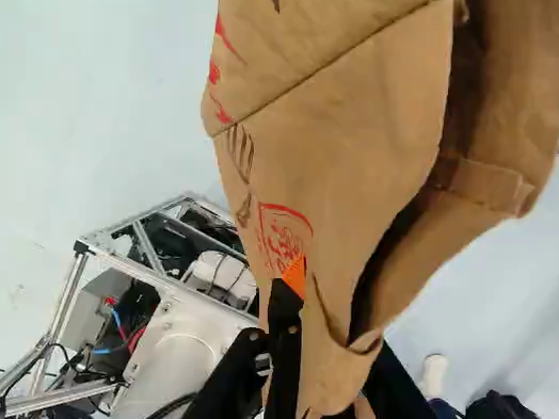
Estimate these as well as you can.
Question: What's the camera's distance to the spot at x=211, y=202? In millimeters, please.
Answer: 1037 millimeters

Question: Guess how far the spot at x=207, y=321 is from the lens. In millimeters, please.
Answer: 500 millimeters

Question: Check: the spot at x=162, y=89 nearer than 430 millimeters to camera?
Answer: no

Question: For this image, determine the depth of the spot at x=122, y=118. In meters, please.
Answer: 0.985 meters

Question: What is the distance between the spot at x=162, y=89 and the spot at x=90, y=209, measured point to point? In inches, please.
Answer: 20.9 inches

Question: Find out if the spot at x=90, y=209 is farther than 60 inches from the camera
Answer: no

